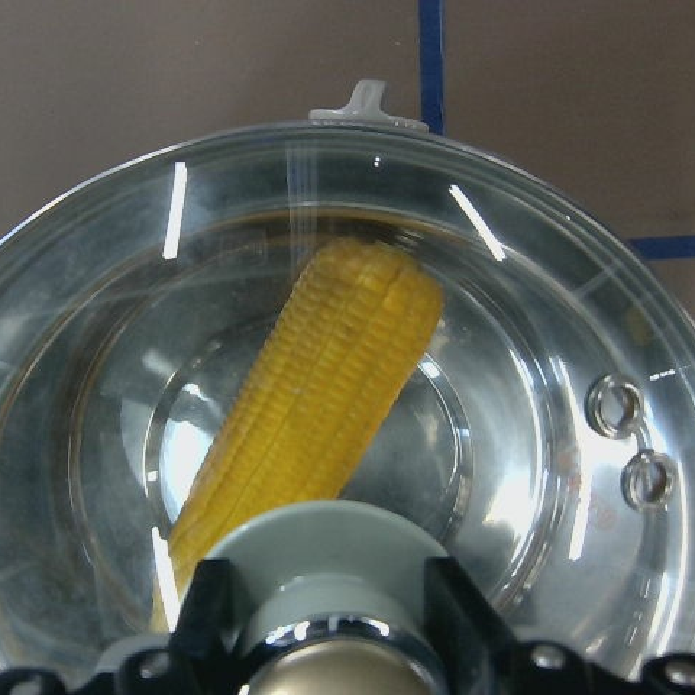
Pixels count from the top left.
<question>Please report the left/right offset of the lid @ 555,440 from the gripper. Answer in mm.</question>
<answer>It comes to 91 millimeters to the right.</answer>
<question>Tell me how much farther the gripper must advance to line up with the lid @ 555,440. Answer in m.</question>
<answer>Still 0.091 meters.</answer>
